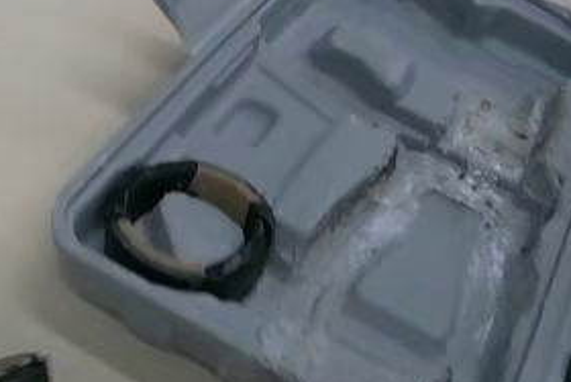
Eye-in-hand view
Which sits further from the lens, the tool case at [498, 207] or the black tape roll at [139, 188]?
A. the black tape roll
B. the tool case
B.

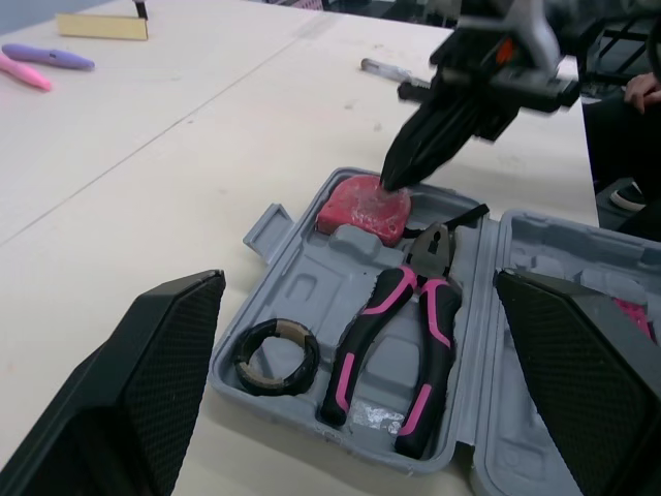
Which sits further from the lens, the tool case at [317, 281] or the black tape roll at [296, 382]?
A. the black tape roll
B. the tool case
B.

